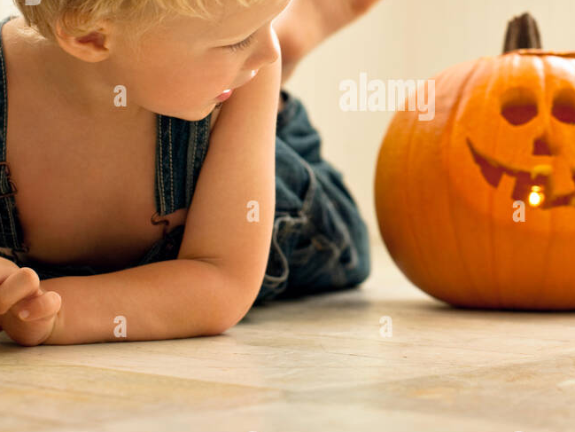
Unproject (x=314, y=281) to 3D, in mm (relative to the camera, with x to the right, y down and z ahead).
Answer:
(34, 79, 1361)

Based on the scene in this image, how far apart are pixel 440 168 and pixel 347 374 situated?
1.62ft

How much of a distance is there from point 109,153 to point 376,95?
1796 mm

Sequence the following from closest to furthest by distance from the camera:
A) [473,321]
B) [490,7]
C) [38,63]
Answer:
[38,63] → [473,321] → [490,7]

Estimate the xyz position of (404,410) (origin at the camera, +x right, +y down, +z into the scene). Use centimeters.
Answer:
(7, 11, 62)

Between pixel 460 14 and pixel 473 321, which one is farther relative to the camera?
pixel 460 14

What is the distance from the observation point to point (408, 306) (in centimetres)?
128

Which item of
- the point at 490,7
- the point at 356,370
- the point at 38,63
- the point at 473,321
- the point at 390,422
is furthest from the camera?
the point at 490,7

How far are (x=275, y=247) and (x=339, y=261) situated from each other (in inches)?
7.6

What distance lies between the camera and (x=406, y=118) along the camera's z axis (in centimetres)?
127

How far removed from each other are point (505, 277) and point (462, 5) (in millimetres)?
1475

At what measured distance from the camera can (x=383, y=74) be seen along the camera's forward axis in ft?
8.72

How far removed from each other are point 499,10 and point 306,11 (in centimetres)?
118

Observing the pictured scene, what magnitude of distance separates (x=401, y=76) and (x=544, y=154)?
60.2 inches

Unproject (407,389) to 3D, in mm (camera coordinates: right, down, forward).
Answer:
(75, 107, 692)

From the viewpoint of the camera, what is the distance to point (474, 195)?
1.18 metres

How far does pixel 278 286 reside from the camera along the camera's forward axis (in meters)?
1.21

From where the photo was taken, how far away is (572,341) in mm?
951

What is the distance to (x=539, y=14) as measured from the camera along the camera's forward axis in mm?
2438

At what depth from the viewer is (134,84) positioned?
0.87m

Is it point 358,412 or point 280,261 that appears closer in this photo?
point 358,412

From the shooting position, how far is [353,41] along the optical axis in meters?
2.56

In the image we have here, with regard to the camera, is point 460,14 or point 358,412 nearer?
point 358,412
